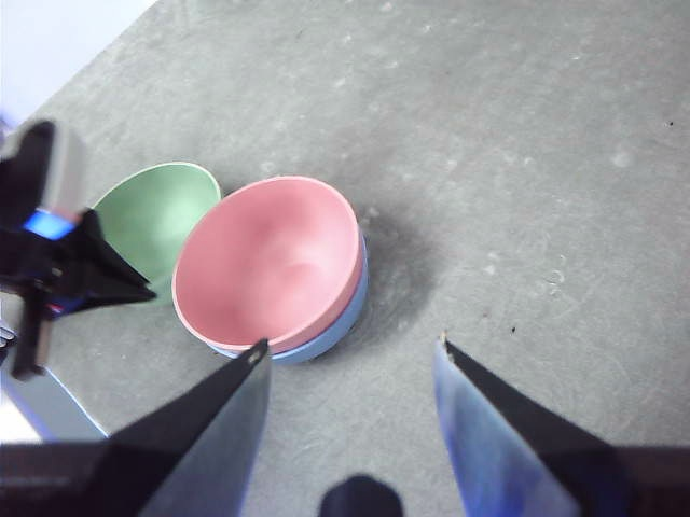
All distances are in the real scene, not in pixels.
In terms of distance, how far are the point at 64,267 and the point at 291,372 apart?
186mm

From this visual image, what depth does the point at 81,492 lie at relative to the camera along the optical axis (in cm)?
5.2

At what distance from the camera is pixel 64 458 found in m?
0.055

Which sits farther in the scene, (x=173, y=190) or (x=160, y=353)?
(x=173, y=190)

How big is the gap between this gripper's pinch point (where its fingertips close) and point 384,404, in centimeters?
25.6

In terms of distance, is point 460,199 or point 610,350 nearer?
point 610,350

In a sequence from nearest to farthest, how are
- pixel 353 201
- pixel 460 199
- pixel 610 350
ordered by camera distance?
pixel 610 350
pixel 460 199
pixel 353 201

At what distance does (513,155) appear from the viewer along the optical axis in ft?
1.496

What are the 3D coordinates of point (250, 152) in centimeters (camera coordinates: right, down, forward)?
(-11.8, -12.1, 56.0)

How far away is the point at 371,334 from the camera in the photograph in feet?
1.327

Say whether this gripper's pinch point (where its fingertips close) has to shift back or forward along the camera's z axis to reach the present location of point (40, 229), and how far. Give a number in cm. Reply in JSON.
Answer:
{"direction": "forward", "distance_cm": 15.4}

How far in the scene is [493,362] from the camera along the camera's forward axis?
36.6cm

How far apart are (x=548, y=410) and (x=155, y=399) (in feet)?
1.337

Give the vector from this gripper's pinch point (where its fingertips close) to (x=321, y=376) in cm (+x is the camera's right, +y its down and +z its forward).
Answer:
(-2.6, 7.2, 26.4)

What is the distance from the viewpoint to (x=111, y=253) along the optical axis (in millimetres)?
369

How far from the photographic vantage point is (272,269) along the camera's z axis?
0.435 m

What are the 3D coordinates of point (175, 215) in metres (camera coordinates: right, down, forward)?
(-0.192, -0.044, 0.525)

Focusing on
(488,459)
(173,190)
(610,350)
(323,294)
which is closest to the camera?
(488,459)

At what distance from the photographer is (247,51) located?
0.664 metres

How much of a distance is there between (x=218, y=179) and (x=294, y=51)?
213 mm

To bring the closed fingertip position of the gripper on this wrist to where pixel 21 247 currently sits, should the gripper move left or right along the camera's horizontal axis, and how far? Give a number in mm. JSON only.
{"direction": "left", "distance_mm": 206}

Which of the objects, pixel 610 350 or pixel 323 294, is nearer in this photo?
pixel 610 350

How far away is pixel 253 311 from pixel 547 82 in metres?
0.365

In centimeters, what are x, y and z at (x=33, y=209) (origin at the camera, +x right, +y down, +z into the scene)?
(-18.2, -2.7, 27.8)

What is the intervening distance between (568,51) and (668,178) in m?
0.184

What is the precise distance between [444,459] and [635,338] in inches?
6.29

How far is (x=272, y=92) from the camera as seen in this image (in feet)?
1.986
